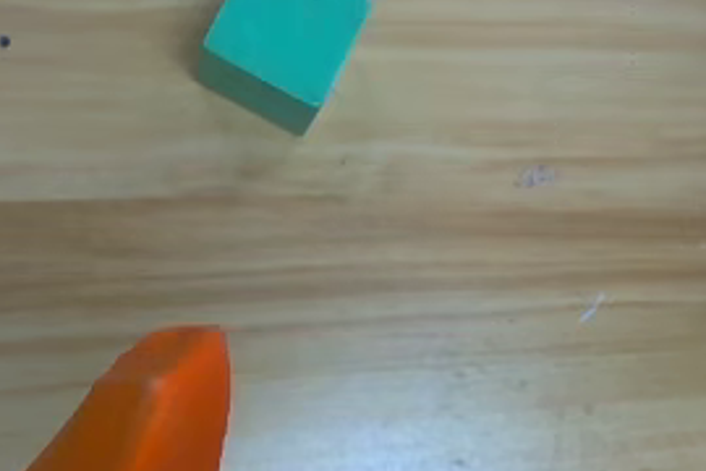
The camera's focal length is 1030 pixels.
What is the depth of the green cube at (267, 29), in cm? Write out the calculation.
Physical span ≈ 4.1 cm
Edges: (220, 3), (341, 70)
Span in pixels = √((341 − 220)² + (70 − 3)²) = 138 px
Depth = focal length × physical span ÷ span in pixels = 1030 × 4.1 ÷ 138 = 30.6 cm
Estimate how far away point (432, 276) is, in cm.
36.5
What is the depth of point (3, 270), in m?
0.324
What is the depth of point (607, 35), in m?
0.391
